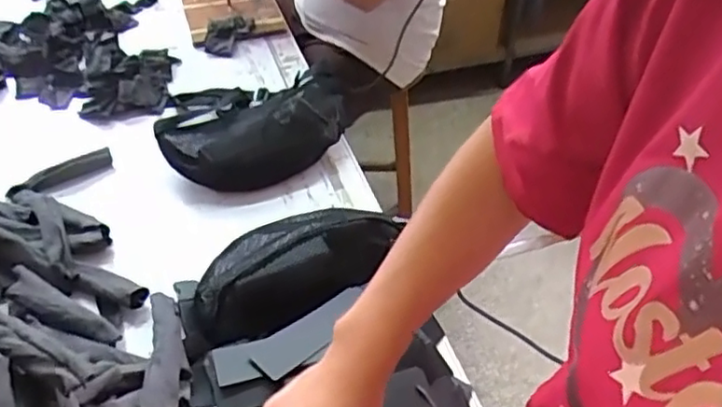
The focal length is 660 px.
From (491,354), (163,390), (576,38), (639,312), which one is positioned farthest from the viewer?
(491,354)

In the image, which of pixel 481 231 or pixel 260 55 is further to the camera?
pixel 260 55

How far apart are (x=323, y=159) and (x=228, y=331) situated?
33.4 cm

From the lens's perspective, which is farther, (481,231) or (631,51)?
(481,231)

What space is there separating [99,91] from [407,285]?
0.789m

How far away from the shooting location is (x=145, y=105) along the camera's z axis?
1102 millimetres

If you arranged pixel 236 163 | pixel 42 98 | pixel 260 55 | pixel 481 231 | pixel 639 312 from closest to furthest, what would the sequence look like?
1. pixel 639 312
2. pixel 481 231
3. pixel 236 163
4. pixel 42 98
5. pixel 260 55

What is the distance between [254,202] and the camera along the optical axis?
958mm

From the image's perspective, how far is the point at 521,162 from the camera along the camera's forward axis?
0.436 meters

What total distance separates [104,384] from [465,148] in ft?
1.277

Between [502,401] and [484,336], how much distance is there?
0.516 ft

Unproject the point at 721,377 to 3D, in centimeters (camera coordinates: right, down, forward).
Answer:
(13.5, 6.5, 24.7)

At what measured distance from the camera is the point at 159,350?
67.5 centimetres

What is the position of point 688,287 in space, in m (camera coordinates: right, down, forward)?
(0.131, 0.034, 0.262)

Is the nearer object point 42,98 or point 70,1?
point 42,98

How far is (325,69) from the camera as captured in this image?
103.3 centimetres

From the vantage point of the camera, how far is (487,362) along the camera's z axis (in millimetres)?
1609

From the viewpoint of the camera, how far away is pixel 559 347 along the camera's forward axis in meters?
0.862

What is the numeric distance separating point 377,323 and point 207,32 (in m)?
0.948

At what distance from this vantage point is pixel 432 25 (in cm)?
134.4

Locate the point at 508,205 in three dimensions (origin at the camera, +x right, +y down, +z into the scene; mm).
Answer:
(115, 2, 512)

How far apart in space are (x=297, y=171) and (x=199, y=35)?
42.9cm

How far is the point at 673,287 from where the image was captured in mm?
272
